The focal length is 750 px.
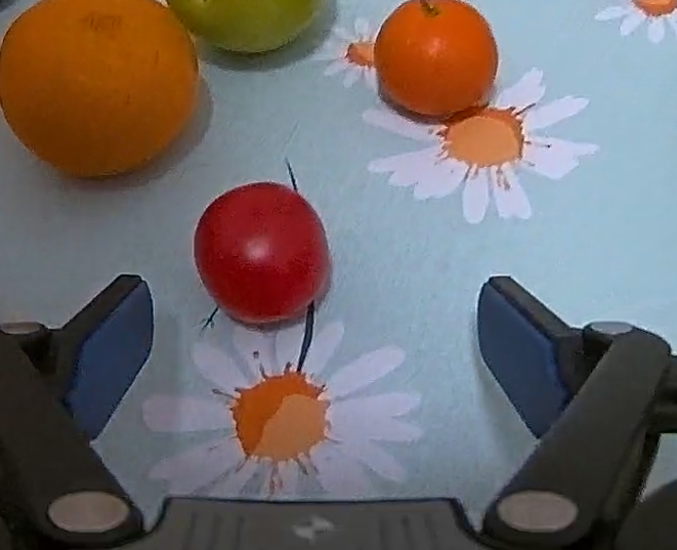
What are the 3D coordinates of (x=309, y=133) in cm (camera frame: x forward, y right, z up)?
(22.6, -0.9, 4.2)

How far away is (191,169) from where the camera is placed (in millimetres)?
219

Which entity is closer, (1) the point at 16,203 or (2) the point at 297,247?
(2) the point at 297,247

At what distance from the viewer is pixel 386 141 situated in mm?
223

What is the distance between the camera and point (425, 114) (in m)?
0.223

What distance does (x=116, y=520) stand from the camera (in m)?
0.062

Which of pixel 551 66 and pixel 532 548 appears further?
pixel 551 66

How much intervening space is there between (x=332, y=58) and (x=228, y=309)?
0.345 feet

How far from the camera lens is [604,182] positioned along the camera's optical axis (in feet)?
0.685

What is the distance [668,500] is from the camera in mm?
62

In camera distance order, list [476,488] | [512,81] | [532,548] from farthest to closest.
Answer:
[512,81] > [476,488] > [532,548]

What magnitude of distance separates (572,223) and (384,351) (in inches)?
2.51

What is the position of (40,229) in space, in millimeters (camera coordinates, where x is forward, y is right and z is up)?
(208, -85, 11)

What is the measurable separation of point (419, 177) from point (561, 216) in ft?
0.137

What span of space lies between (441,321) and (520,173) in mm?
54

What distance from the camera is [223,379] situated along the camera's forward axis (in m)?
0.180

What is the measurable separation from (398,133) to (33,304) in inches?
4.56

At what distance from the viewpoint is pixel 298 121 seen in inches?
9.02

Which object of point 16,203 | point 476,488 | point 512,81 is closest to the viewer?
point 476,488

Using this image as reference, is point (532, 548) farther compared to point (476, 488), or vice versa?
point (476, 488)

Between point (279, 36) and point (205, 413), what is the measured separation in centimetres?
12.0

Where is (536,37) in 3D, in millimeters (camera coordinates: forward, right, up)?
(247, 69, 80)

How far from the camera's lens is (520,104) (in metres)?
0.229
